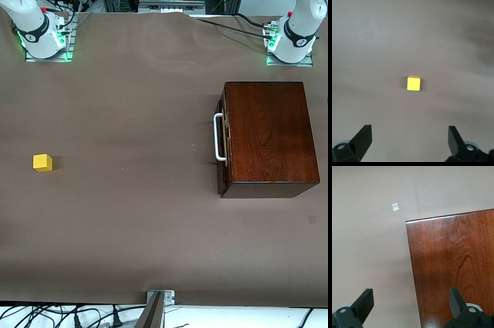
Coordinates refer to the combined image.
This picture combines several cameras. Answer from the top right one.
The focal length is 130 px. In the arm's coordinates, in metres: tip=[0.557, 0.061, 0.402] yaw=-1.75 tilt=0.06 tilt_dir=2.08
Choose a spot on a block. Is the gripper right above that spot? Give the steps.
Block: at (413, 83)
Going straight down, the gripper lands at: (421, 80)
Gap right in the picture ≈ -0.027 m
Gap up in the picture ≈ -0.004 m
Picture right, in the arm's axes = (cos(yaw), sin(yaw)) = (cos(-1.75), sin(-1.75)) = (-0.178, -0.984)
Picture up, in the arm's axes = (-sin(yaw), cos(yaw)) = (0.984, -0.178)
Move = gap right × picture right + gap up × picture up = -0.027 × (-0.178, -0.984) + (-0.004) × (0.984, -0.178) = (0.001, 0.027) m
Goal = tip + move = (0.557, 0.061) + (0.001, 0.027) = (0.558, 0.088) m
Length of the move = √(0.001² + 0.027²) = 0.027 m
Lined up (within 0.02 m)? 0.027 ≥ 0.02, so no
